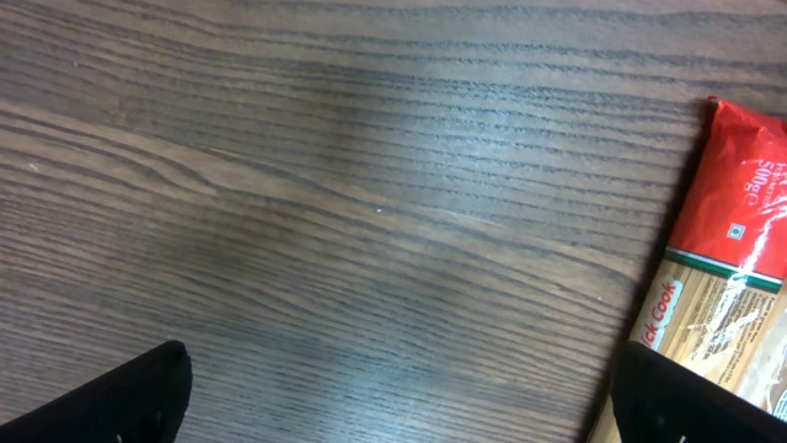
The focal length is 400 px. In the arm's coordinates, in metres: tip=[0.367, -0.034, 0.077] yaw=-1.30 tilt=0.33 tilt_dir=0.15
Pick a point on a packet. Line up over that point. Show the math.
Packet: at (711, 313)
Going straight down, the gripper lands at: (385, 273)
Offset right in the image ≈ 0.136 m
Offset up in the image ≈ -0.011 m
Image right, in the arm's axes = (cos(yaw), sin(yaw)) = (cos(-1.30), sin(-1.30)) = (0.267, -0.964)
Image up, in the arm's axes = (-sin(yaw), cos(yaw)) = (0.964, 0.267)
Move = offset right × image right + offset up × image up = 0.136 × (0.267, -0.964) + (-0.011) × (0.964, 0.267) = (0.026, -0.134) m
Target = tip + move = (0.367, -0.034) + (0.026, -0.134) = (0.393, -0.168) m
Length of the move = √(0.026² + (-0.134)²) = 0.136 m
Already lined up (within 0.02 m)? 0.136 ≥ 0.02, so no
